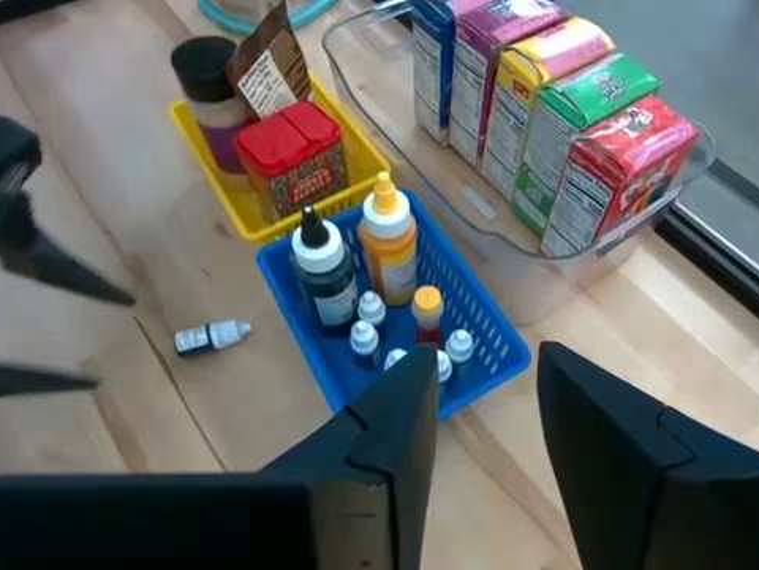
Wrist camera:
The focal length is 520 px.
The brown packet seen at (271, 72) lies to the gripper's left.
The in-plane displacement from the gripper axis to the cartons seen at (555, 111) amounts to 5.4 cm right and 4.4 cm up.
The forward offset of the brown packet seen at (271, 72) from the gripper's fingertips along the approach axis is 29.2 cm.
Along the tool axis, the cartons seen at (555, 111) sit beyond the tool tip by 23.6 cm.
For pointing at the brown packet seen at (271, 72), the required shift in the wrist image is up.
